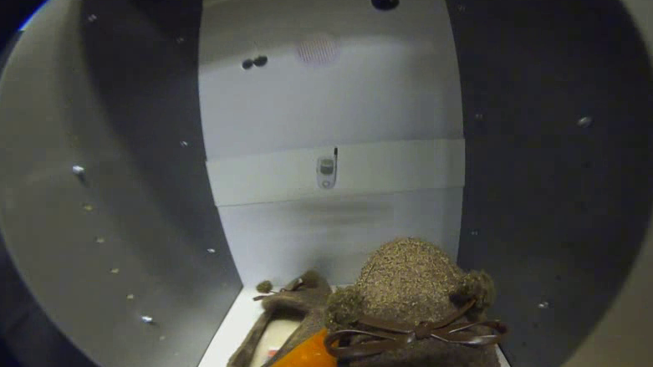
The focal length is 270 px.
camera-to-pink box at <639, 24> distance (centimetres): not found
distance from camera to the spot at <530, 341> (centimetres): 15.1
depth at the spot at <571, 288> (centimetres): 11.7
